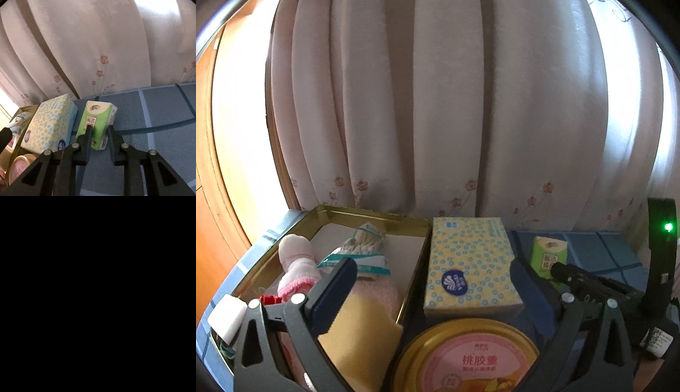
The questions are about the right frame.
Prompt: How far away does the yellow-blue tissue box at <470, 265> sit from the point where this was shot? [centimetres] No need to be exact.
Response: 17 cm or so.

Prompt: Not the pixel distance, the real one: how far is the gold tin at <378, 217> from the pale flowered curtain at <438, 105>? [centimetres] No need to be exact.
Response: That's roughly 17 cm.

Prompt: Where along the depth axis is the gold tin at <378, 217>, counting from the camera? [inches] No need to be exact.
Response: About 10 in from the camera.

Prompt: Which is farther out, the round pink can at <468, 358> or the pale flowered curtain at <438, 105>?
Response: Farther: the pale flowered curtain

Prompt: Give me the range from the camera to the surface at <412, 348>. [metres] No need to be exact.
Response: I'd say 0.10 m.

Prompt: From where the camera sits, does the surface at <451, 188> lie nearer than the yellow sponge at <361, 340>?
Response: nope

